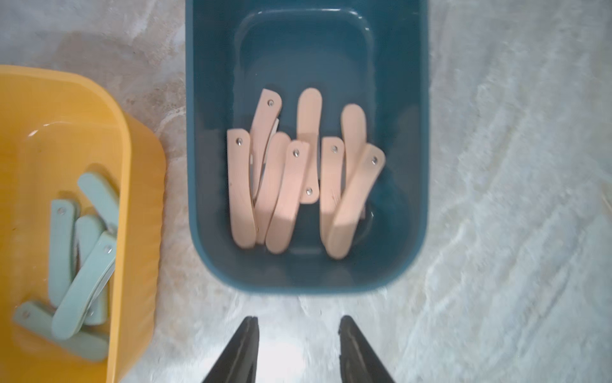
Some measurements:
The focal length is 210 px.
Prompt: With 15 inches more along my pointing direction, would I still be short of the blue bin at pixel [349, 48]?
Response: No.

Prompt: Question for the scene: gripper goes 10 inches ahead in its facing direction — is the yellow box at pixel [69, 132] still beyond it?
Response: No.

Prompt: Must the jaws be moved left so they line up with the blue bin?
Response: No.

Prompt: Would a move to the left bring the gripper in line with the yellow box?
Response: Yes.

